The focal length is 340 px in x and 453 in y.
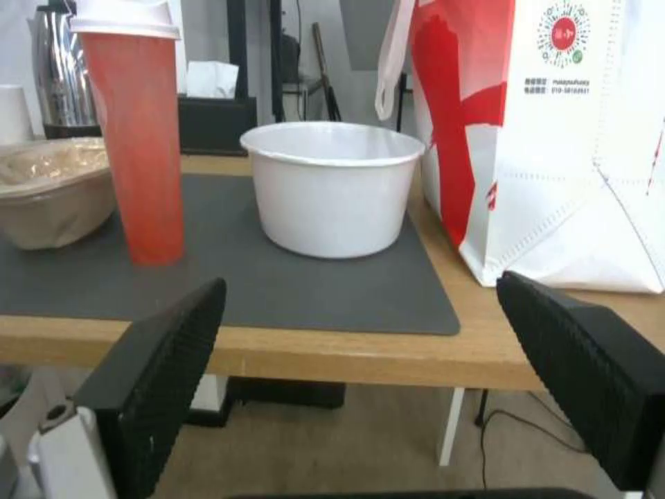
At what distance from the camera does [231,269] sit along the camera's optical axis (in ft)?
1.18

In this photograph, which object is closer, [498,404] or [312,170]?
[312,170]

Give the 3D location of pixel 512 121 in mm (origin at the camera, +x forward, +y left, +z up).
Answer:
(326, -173, 94)

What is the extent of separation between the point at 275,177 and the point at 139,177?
133mm

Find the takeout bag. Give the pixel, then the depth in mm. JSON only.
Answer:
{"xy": [554, 137], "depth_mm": 324}

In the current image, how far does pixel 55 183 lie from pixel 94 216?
0.230 ft

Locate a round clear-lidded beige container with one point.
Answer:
(48, 190)

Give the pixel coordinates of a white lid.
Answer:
[126,19]

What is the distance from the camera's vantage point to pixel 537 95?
1.045ft

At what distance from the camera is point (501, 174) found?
13.27 inches

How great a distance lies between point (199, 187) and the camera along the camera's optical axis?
0.59m

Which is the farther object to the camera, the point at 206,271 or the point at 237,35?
the point at 237,35

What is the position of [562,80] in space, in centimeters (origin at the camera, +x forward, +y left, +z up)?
(31.4, -21.4, 12.0)

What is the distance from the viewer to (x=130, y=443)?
7.1 cm

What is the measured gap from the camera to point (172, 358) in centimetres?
8.8

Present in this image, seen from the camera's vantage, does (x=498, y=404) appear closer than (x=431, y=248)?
No

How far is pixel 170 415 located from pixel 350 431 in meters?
1.32

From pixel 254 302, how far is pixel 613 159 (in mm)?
361

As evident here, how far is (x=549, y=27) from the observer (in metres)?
0.31

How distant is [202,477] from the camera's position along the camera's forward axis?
112.2 centimetres
